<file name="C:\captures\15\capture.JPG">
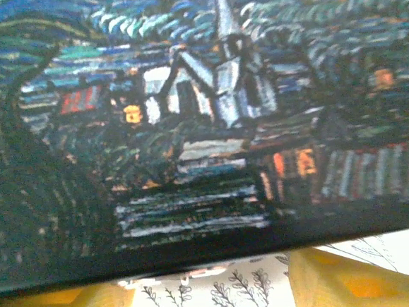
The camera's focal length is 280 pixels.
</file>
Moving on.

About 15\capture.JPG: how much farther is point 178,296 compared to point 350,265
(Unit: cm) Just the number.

4.8

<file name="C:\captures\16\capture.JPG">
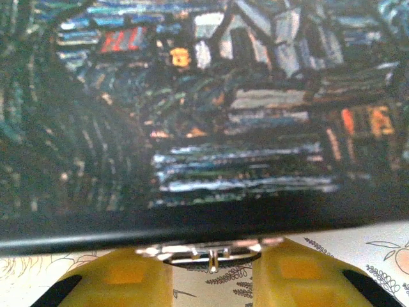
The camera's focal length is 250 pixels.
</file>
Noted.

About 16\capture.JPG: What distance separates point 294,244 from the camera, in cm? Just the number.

7.8

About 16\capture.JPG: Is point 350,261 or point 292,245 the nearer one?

point 292,245

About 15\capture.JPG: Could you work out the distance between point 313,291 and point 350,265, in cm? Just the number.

1.2

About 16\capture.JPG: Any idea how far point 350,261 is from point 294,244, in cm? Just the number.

5.2

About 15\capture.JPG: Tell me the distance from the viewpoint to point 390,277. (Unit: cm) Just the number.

6.6

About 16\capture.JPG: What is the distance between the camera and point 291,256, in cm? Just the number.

7.2

